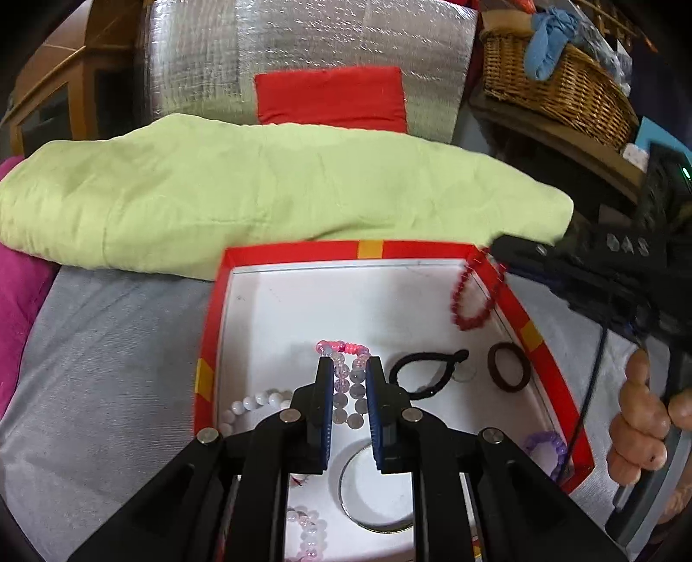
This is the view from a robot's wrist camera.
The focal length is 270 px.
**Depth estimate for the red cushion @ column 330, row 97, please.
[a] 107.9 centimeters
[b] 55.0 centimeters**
b

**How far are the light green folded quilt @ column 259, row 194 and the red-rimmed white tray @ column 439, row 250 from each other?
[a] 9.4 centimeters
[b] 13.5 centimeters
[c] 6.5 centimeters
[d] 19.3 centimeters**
d

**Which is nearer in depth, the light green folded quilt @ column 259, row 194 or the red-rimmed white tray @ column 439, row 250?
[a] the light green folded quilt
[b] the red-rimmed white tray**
a

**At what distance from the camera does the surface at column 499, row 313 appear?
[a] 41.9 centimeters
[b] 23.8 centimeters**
b

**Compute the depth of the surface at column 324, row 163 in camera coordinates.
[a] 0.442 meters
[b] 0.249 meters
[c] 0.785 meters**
b

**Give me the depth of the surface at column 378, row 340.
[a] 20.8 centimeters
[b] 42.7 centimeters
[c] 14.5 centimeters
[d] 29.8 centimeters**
a

